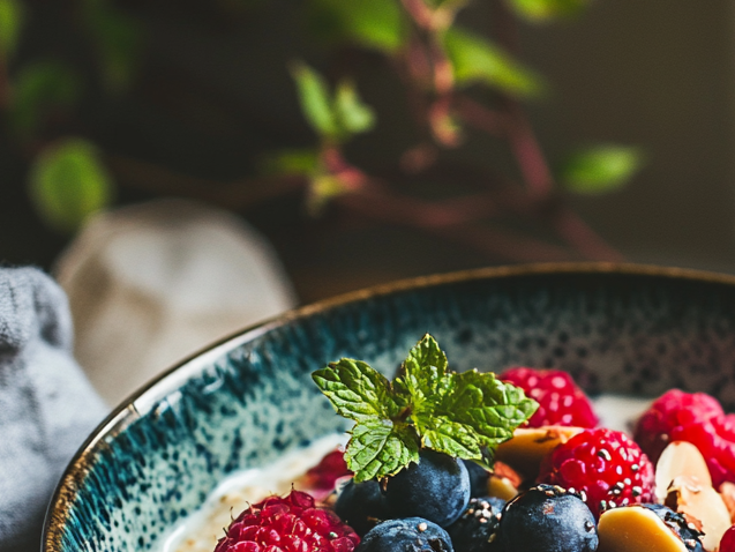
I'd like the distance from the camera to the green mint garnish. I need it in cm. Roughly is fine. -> 33 cm from the camera.
